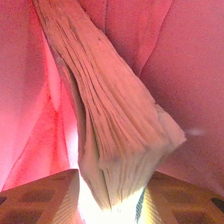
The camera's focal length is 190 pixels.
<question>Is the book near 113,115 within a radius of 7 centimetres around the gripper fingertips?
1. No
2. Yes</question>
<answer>2</answer>
